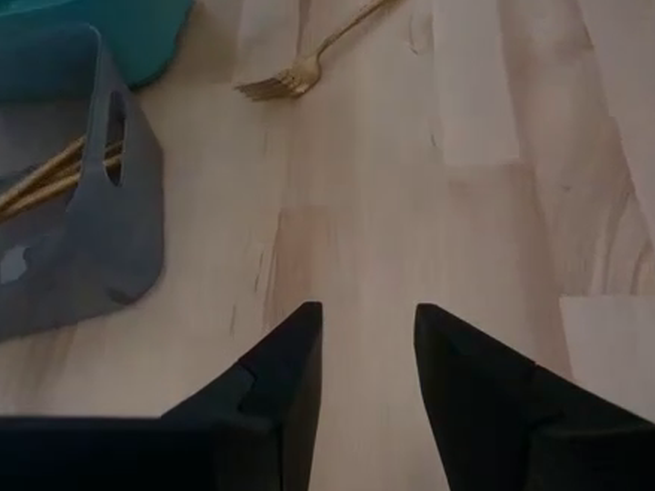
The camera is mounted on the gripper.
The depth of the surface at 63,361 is 24.6 cm.
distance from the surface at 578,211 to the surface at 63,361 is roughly 26.9 cm
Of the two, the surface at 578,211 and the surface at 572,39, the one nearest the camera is the surface at 578,211.
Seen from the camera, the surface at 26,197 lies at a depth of 27.8 cm.
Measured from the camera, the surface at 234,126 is 30.4 cm away.
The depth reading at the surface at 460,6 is 32.0 cm.
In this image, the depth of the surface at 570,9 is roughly 30.1 cm.
